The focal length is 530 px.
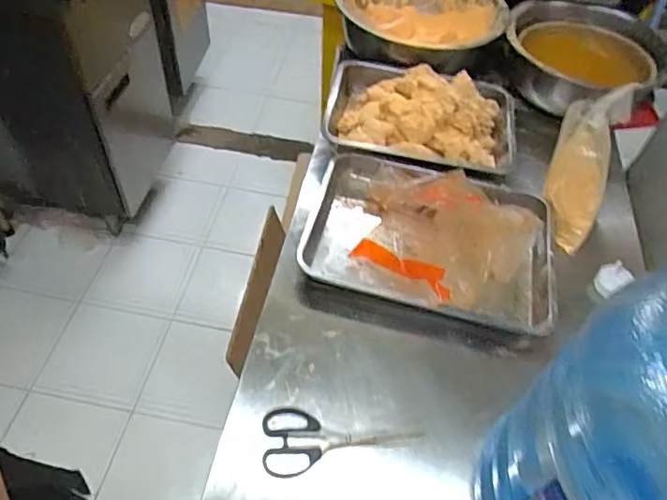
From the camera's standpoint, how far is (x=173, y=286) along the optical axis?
1667 millimetres

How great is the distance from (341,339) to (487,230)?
0.271 metres

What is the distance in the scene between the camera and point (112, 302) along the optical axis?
5.337 feet

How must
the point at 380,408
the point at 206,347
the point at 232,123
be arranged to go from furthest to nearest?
the point at 232,123
the point at 206,347
the point at 380,408

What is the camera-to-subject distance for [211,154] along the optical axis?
198.7 centimetres

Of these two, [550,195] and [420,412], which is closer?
[420,412]

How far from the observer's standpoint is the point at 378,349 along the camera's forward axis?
771mm

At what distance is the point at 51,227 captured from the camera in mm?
1686

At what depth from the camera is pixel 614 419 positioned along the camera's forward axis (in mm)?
484

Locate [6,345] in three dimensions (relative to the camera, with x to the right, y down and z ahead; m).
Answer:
(-0.935, 0.272, 1.527)

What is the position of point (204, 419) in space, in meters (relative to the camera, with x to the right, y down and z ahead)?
(-0.350, 0.459, 1.450)

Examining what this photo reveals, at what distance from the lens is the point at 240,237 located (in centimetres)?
175.7

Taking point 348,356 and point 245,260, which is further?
point 245,260

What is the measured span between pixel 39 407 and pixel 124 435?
236mm

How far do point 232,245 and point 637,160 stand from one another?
5.340 ft

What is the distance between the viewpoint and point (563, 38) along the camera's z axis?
125.9 centimetres

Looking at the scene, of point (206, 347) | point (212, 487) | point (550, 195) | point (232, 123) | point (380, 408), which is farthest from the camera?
point (232, 123)

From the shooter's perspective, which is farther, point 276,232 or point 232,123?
point 232,123

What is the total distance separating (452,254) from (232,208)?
3.850 feet

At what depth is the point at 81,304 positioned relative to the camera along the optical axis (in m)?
1.610

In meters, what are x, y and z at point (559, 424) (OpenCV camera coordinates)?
(0.215, 0.166, 0.508)

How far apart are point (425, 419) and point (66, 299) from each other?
4.267 feet

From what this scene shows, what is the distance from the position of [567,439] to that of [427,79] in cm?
71.4
